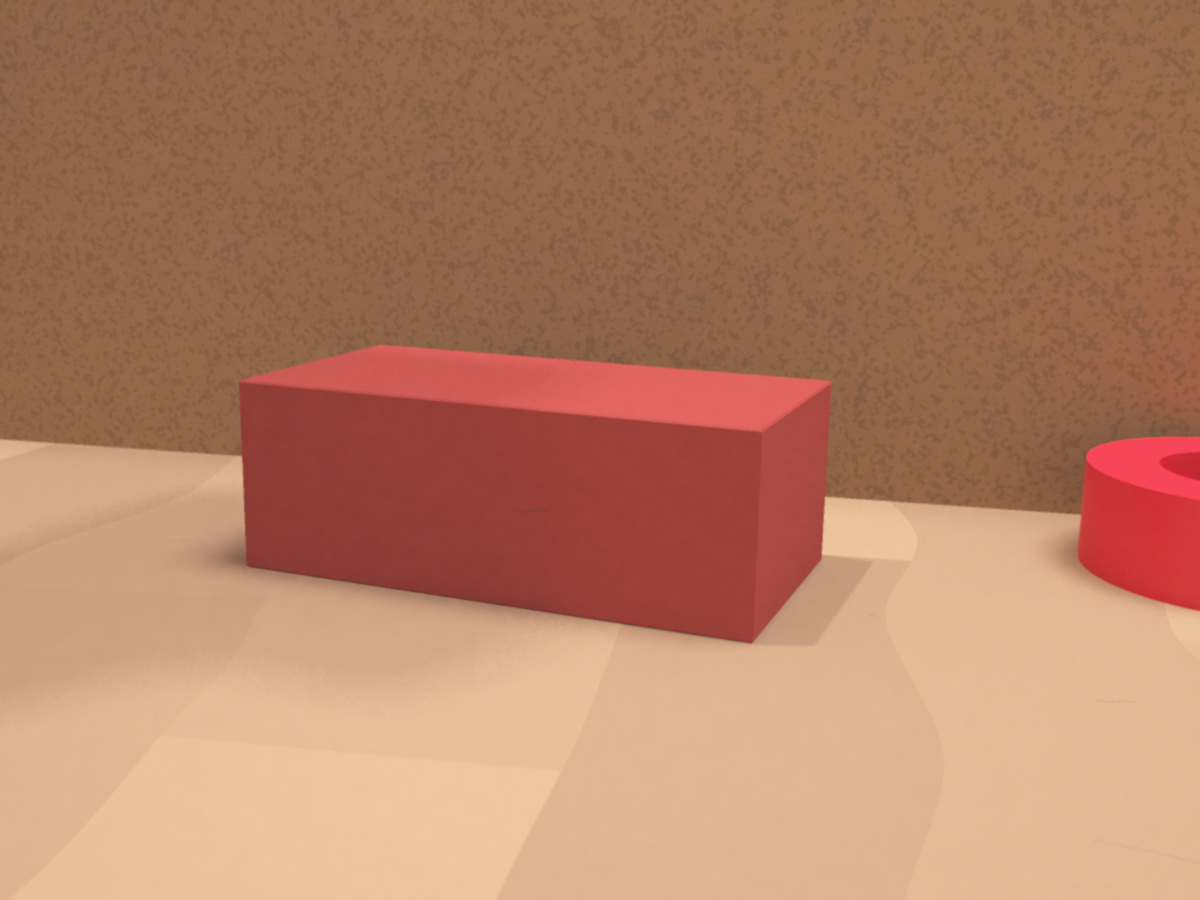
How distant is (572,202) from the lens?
0.300 m

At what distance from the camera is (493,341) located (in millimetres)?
310

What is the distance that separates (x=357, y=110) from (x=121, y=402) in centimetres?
9.3

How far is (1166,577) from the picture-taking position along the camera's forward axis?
23.4 centimetres

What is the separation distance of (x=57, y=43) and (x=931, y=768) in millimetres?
258

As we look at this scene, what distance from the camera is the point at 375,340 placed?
1.038 feet

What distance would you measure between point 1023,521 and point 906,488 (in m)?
0.026

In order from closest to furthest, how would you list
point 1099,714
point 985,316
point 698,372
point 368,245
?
1. point 1099,714
2. point 698,372
3. point 985,316
4. point 368,245

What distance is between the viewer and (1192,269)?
0.276 metres

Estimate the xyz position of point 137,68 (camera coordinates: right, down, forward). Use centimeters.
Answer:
(-10.6, -8.7, 31.5)

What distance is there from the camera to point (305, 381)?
0.781ft

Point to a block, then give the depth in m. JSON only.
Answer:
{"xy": [541, 483], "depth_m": 0.220}

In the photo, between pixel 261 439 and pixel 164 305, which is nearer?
pixel 261 439

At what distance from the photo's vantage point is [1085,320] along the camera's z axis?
0.282m

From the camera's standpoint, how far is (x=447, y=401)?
224 mm

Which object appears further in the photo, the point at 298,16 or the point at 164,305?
the point at 164,305

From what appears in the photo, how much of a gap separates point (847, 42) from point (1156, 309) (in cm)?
8.3

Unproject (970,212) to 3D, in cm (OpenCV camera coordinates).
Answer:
(7.6, -4.9, 28.3)
